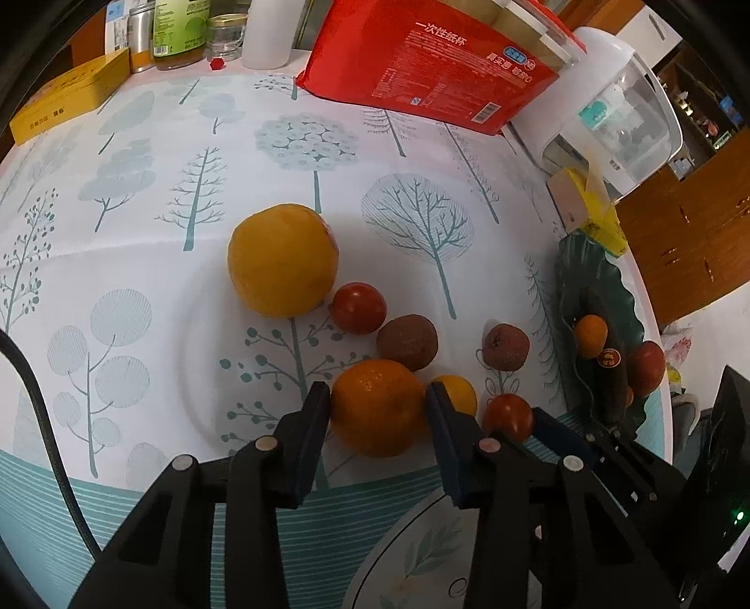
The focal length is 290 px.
Ranked by vertical place in the image, with rank 1 nearest the top edge, which of the orange at (377, 406) or the large yellow-orange fruit at (282, 259) has the lower-numbered rank?
the large yellow-orange fruit

To line the brown fruit at (406, 341) up vertically with the large yellow-orange fruit at (282, 259) in the picture, must the brown fruit at (406, 341) slide to the left?
yes

From the viewpoint of someone facing the lens, which side is the brown fruit at (406, 341) on when compared to the large yellow-orange fruit at (282, 259), right or left?
left

